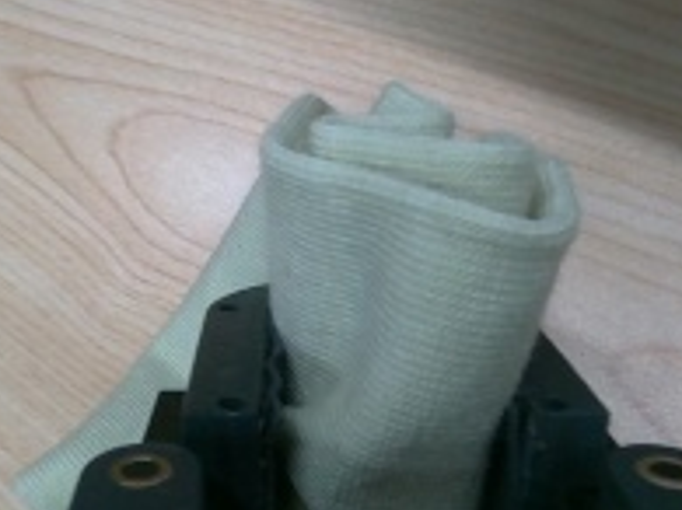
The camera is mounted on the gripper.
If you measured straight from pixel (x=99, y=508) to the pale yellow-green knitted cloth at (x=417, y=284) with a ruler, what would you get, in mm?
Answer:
34 mm.
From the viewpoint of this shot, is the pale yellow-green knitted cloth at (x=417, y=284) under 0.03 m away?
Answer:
No.
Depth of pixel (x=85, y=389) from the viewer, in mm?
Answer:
129 mm.
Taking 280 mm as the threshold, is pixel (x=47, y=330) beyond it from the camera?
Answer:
No.
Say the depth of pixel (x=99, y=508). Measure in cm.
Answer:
6.2 cm.
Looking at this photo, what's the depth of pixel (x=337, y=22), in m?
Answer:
0.144 m.
